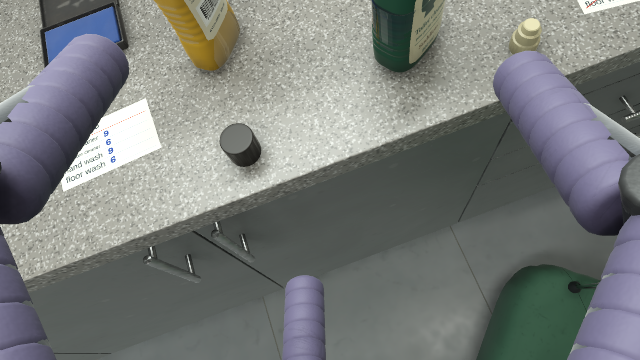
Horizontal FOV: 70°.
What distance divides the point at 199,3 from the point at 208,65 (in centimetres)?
8.7

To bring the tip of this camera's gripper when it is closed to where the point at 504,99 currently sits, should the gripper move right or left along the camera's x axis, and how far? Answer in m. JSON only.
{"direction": "right", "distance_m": 0.045}

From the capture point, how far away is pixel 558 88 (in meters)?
0.09

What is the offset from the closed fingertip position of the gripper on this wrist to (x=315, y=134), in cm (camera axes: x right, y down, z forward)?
(-0.2, -4.6, 39.5)

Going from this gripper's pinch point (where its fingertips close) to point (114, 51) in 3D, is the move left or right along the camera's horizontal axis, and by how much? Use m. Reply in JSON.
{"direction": "left", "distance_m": 0.043}

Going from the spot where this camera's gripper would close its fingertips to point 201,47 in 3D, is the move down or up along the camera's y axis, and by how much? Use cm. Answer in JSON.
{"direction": "up", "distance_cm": 14.7}

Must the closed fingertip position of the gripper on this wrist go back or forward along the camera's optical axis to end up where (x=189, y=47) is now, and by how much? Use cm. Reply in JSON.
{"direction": "forward", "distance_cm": 40.5}

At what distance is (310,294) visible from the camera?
0.514ft

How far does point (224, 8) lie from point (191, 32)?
0.180 ft

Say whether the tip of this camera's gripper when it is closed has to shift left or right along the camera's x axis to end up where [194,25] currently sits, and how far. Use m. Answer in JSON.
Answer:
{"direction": "left", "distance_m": 0.133}

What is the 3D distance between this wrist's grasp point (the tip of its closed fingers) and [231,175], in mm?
404

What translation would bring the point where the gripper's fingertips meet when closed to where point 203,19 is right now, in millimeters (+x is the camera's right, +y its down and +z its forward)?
(-125, -169, 372)

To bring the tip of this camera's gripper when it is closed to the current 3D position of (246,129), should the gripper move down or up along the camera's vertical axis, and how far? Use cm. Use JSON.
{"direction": "up", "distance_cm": 4.9}

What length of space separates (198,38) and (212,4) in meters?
0.04

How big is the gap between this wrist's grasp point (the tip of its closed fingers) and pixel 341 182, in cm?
55.1

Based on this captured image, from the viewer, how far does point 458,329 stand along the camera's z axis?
127.2cm

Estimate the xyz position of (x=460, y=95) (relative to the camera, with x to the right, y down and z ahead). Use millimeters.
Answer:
(158, -95, 517)

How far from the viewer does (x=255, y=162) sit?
0.52m

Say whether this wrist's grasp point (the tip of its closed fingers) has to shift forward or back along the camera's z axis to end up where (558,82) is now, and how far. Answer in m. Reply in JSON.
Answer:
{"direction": "back", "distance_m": 0.034}

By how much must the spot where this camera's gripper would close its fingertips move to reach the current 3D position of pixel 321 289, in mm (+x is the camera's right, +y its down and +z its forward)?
(3, 44, 32)
